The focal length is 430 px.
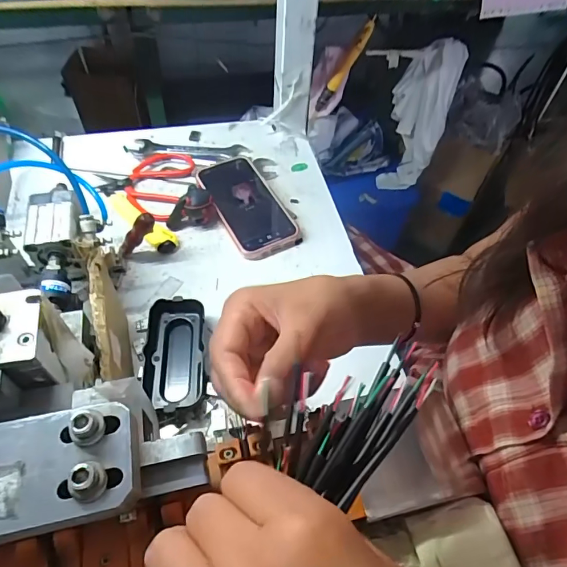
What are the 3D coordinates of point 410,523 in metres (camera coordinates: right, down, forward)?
(0.068, 0.128, 0.226)

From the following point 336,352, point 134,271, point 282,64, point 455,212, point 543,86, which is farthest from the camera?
point 455,212

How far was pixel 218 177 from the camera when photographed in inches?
21.14

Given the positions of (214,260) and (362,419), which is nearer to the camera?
(362,419)

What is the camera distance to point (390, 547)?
8.79 inches

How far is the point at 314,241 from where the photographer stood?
1.676ft

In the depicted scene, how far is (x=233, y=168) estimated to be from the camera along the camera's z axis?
0.547m

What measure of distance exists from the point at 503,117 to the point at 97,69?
123.4 cm

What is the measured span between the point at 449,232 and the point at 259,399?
110.8 cm

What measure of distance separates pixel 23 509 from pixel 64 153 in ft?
1.752

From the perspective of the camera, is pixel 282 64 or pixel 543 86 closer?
pixel 282 64

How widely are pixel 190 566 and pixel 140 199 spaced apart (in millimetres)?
459

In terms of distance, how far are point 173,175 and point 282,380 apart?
415 millimetres

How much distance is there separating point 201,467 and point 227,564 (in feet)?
0.238

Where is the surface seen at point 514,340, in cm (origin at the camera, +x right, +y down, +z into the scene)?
(14.1, 3.5, 26.0)

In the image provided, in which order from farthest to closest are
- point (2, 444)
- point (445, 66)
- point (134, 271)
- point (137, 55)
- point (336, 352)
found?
point (137, 55)
point (445, 66)
point (134, 271)
point (336, 352)
point (2, 444)

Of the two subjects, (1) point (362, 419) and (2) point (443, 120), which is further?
(2) point (443, 120)

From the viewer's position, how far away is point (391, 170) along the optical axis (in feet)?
3.672

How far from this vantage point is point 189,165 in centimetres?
56.6

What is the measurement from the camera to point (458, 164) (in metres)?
1.131

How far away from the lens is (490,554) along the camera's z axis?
0.219m

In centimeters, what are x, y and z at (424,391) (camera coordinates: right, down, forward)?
(6.2, 4.7, 18.7)

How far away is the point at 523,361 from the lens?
0.830ft
